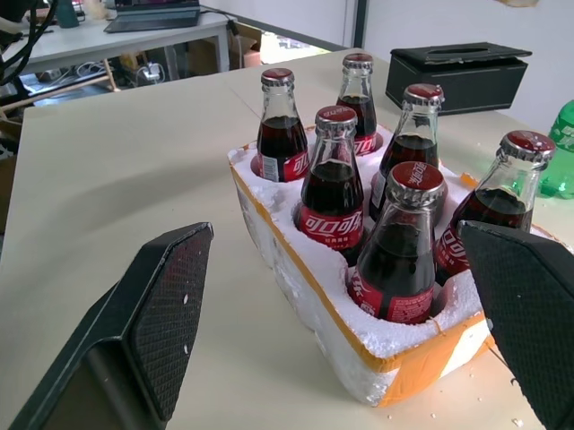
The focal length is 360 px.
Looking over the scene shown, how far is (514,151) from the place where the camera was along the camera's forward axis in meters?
0.210

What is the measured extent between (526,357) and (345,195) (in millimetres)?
186

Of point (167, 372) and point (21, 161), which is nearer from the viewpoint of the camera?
point (167, 372)

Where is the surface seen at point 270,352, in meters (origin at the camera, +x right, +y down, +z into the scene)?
(-0.011, 0.109, 0.280)

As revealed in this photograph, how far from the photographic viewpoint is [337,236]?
10.42 inches

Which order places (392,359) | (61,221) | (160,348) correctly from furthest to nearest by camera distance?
(61,221) → (392,359) → (160,348)

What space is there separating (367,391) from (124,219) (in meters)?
0.338

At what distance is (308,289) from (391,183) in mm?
104

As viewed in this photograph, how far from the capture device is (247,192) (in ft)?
1.039

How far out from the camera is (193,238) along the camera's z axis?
0.086 metres

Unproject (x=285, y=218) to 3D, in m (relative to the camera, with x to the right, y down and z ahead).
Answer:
(0.001, 0.002, 0.278)

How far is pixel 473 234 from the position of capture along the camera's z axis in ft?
0.316

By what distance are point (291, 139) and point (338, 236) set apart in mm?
103

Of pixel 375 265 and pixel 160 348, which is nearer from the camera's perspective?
pixel 160 348

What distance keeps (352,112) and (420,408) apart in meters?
0.205

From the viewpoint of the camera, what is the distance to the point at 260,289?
329 mm

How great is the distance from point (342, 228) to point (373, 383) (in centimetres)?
10.5

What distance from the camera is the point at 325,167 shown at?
248mm

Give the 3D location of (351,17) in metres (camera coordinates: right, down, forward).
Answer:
(0.206, -0.608, 1.079)

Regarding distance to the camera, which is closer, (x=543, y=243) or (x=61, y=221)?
(x=543, y=243)

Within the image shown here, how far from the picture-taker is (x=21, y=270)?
1.236 ft

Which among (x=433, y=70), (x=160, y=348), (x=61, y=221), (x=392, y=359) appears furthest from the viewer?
(x=433, y=70)

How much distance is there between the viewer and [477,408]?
9.19 inches
